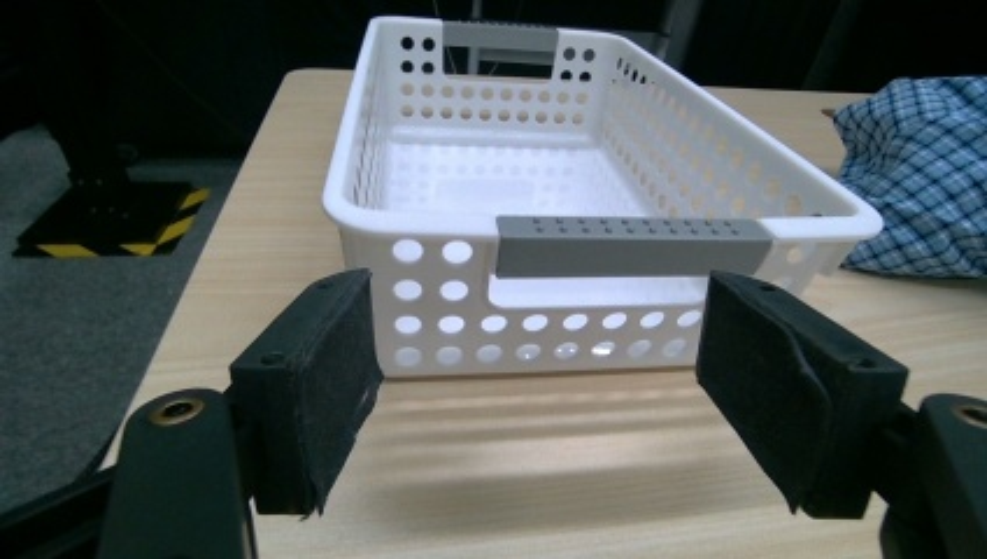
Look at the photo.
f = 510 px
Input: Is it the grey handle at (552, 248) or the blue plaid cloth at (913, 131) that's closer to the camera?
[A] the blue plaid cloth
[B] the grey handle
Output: B
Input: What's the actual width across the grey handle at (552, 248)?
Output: 1.6 cm.
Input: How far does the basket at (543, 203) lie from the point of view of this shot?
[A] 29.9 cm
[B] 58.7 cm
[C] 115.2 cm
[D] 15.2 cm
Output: A
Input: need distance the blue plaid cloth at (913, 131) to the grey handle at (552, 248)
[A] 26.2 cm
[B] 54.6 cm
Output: A
